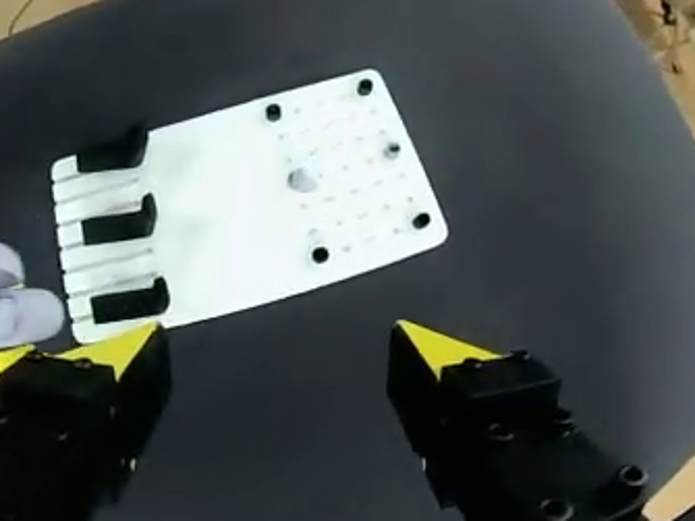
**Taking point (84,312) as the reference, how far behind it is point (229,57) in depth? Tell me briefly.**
Roughly 5.4 centimetres.

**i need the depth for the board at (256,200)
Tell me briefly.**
I'd say 32.2 centimetres.

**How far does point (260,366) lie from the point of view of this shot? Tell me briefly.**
Estimated at 30.7 centimetres.

